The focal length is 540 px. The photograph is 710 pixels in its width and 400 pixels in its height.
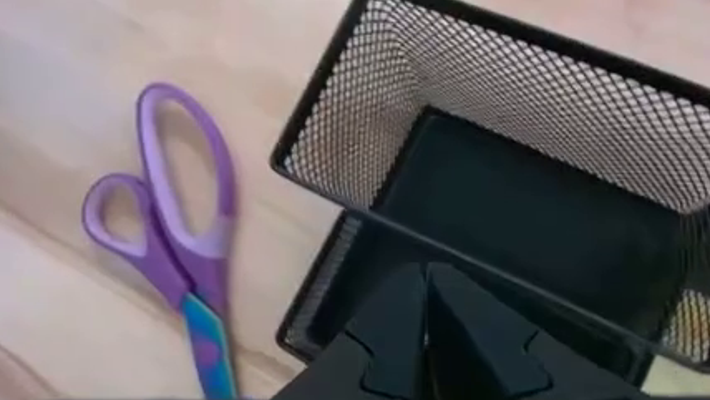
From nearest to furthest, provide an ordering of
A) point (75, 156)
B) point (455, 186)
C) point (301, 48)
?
point (455, 186) < point (301, 48) < point (75, 156)

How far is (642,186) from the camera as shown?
0.19 meters

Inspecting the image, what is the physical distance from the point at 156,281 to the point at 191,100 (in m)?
0.09

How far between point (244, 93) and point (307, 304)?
101 mm

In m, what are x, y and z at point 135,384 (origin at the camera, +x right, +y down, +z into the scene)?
(-0.095, 0.080, 0.239)

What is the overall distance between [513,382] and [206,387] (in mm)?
193

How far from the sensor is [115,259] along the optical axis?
0.25 metres

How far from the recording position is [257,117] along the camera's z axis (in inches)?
9.75

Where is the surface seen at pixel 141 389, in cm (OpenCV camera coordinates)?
(-9.2, 8.2, 23.8)

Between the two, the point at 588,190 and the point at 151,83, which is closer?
the point at 588,190

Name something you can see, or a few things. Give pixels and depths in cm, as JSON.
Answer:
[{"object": "organizer", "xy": [551, 219], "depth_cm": 20.2}]

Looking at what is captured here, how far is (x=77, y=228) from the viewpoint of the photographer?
26.3 cm

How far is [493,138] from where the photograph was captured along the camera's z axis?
0.698ft

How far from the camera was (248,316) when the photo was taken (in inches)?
9.11

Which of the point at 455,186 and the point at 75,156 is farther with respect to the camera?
the point at 75,156

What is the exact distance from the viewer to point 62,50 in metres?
0.29

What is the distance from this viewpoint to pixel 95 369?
9.69 inches
